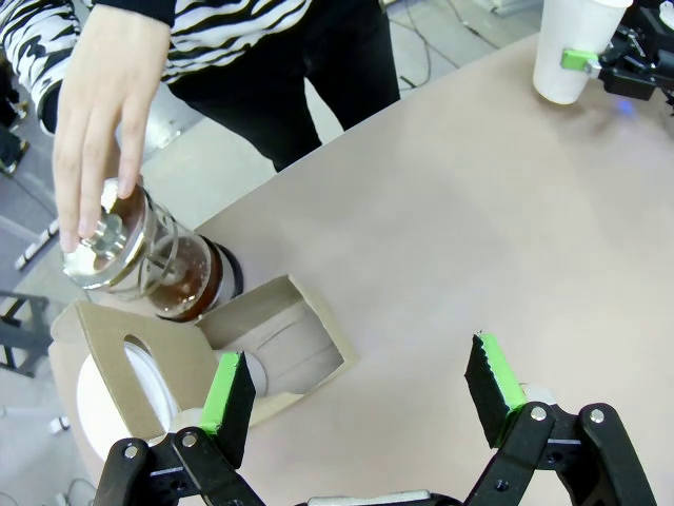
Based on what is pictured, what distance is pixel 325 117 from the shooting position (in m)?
1.520

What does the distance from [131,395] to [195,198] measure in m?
1.475

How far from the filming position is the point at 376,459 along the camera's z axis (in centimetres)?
32.3

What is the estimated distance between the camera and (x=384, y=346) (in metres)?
0.354

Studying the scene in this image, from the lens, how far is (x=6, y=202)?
1.850 meters

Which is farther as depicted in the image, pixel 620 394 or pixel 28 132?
pixel 28 132

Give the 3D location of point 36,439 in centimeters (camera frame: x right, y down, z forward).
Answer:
(-152.8, 91.5, 135.0)

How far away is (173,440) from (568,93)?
0.470 m

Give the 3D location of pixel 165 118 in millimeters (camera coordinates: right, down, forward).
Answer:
(-862, -706, 1712)

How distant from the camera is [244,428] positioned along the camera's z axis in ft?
0.391

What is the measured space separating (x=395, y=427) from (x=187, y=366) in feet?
0.644

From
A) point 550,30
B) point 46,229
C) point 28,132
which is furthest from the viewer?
point 28,132

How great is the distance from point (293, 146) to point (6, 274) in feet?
7.036

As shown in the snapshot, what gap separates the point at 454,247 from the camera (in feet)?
1.213

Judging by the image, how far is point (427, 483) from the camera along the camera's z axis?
1.009 feet

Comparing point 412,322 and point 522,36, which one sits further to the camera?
point 522,36

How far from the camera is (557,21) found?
0.271m

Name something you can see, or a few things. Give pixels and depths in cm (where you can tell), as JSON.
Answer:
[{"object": "brown carrier", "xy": [274, 342], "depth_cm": 37.4}, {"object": "lidded white cup", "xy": [570, 34], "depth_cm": 27.3}, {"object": "glass jug", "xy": [159, 270]}]
